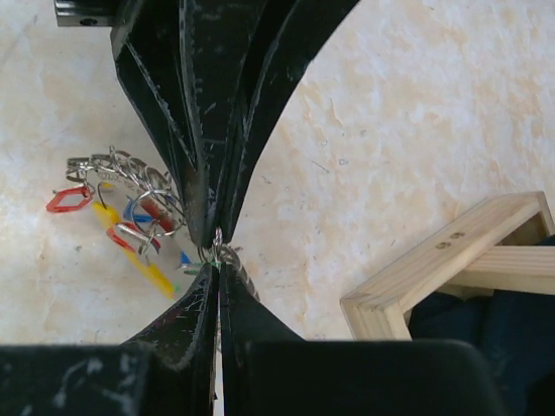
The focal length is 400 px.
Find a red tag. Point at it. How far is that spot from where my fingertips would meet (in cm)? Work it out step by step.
Where the fingertips would meet: at (222, 271), depth ≈ 14.9 cm
Red tag: at (83, 193), depth ≈ 25.6 cm
Ahead = object depth - fingertip depth = 25.6 - 14.9 = 10.7 cm
Right of the fingertips ≈ -9.3 cm
Down from the fingertips ≈ -3.6 cm
Straight-line distance = √(ahead² + right² + down²) = √(10.7² + (-9.3)² + (-3.6)²) = 14.6 cm
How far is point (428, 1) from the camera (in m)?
0.412
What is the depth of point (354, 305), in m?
0.320
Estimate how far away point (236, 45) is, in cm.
9.6
